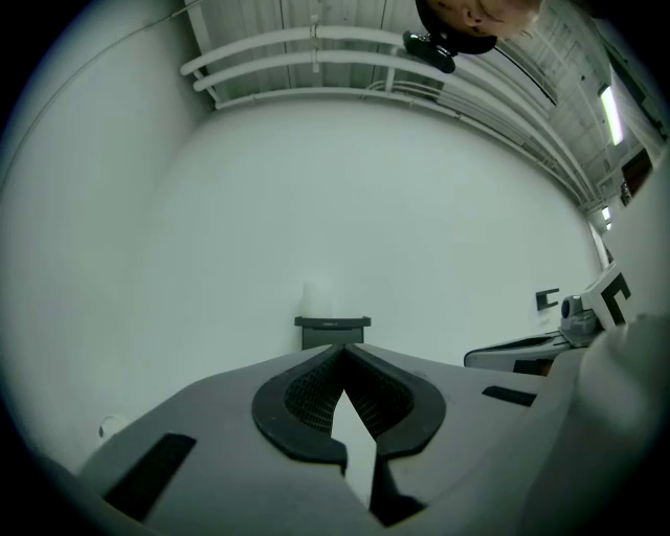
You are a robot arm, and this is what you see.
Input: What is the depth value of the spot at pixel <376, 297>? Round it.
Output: 46 centimetres.
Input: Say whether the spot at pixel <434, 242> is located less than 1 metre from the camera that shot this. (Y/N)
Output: Y.
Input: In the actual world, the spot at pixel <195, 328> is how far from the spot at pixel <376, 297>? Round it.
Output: 59 centimetres.
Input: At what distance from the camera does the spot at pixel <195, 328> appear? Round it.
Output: 40 centimetres.
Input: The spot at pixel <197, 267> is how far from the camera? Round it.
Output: 45 centimetres.
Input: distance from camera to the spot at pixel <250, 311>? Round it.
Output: 43 centimetres.
